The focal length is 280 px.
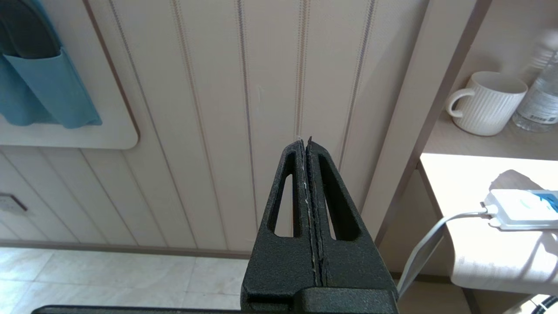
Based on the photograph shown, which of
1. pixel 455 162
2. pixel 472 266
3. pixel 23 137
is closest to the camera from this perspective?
pixel 472 266

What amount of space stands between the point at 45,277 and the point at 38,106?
68.4cm

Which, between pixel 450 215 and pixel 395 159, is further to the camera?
pixel 395 159

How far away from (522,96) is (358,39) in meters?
0.30

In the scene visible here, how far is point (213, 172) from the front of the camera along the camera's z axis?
74.8 cm

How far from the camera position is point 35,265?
99.3cm

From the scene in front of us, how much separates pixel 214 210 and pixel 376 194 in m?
0.47

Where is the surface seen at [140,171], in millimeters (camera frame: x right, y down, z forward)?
(-372, 29, 758)

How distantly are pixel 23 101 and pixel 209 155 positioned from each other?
39.9cm

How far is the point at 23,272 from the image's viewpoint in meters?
0.98

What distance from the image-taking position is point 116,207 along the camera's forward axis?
2.833ft

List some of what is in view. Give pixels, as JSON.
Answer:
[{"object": "cord", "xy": [429, 237]}]

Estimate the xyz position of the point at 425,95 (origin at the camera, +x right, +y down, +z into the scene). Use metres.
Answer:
(0.220, -0.098, 0.424)

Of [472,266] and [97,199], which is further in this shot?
[97,199]

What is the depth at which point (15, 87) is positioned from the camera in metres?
0.57

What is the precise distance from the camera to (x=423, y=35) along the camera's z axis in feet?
1.52

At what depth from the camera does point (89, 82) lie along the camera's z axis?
584 mm

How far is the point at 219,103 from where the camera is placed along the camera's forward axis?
2.017 feet
